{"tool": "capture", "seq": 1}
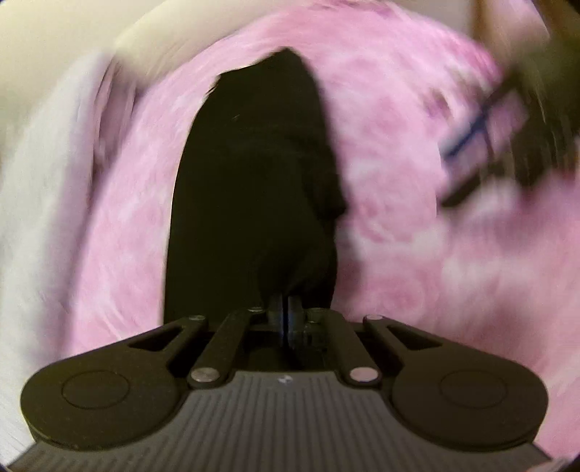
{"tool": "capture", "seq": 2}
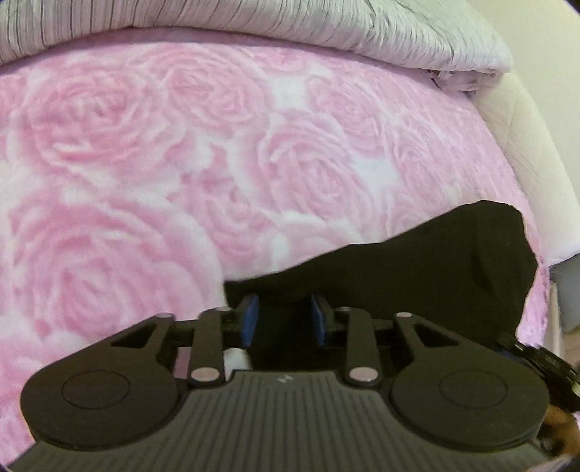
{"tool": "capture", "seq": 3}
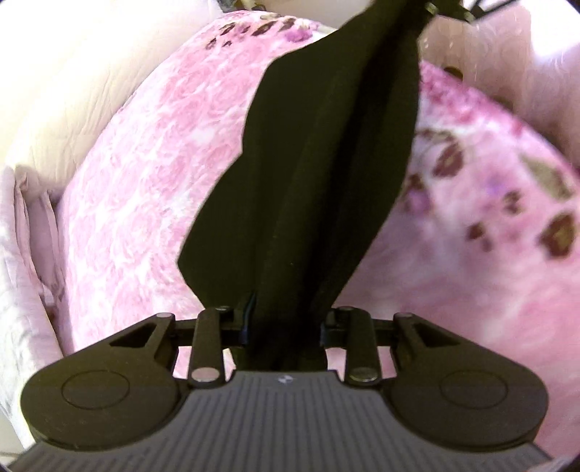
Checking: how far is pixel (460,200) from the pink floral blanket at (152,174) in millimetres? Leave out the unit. 482
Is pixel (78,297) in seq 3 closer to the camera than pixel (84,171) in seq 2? No.
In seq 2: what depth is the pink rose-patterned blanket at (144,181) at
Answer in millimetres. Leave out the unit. 160
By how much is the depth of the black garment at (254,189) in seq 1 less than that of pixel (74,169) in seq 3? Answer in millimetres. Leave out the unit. 348
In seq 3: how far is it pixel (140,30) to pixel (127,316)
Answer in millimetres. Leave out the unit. 789
